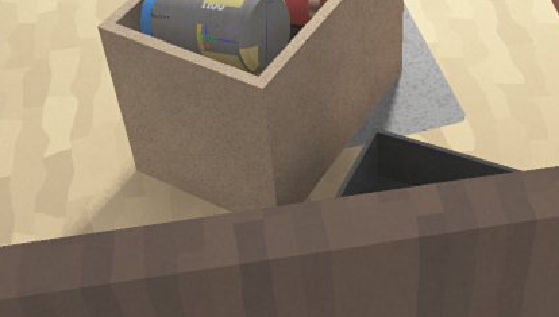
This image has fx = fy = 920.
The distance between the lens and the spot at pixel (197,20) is 92.8 centimetres.
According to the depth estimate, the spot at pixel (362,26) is 102.3 centimetres from the camera.
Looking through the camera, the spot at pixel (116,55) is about 96.5 centimetres away.
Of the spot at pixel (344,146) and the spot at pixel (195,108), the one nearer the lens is the spot at pixel (195,108).
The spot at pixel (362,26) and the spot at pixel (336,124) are 11.8 centimetres apart.
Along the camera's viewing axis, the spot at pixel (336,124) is 106.0 centimetres out.
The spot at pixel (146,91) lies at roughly 98.0 centimetres from the camera.
